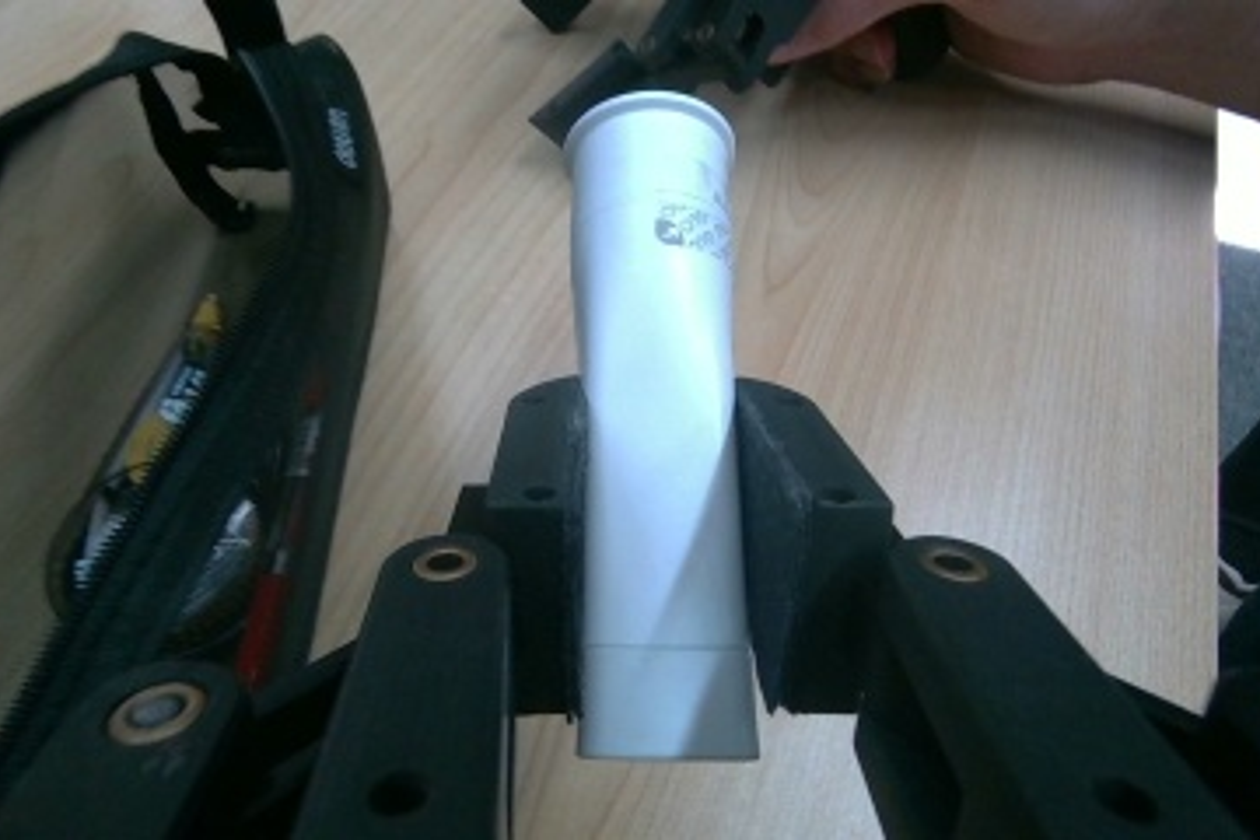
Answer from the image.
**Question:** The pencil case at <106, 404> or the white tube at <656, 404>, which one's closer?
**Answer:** The white tube.

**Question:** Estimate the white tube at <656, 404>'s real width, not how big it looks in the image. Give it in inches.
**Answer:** 0.7 in.

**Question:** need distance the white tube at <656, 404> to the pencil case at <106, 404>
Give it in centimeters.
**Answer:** 17.8 cm.

